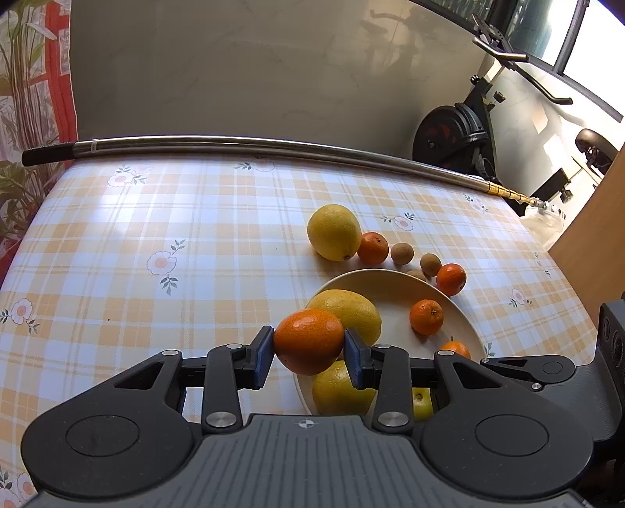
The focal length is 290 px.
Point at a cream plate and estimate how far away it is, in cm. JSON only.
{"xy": [393, 292], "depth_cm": 29.3}
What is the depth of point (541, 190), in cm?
76.8
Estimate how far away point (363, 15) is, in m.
0.97
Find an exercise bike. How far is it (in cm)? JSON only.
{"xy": [454, 138], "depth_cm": 115.3}
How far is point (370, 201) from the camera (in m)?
0.42
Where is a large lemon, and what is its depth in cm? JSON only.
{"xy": [333, 228], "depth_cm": 28.8}
